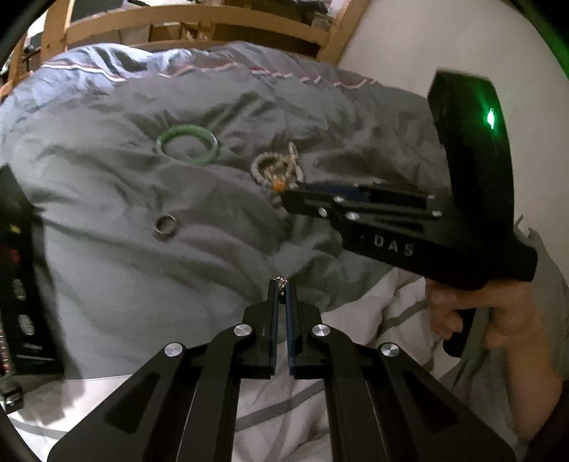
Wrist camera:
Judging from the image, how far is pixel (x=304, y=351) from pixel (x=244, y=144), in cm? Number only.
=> 24.1
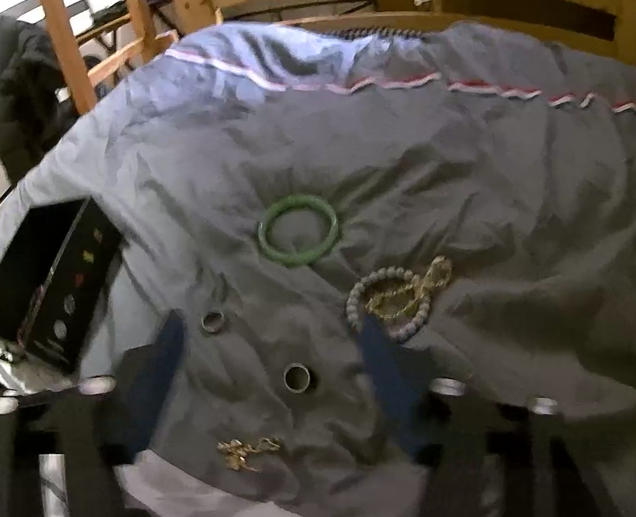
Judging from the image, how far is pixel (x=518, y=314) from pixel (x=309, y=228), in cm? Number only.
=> 19.7
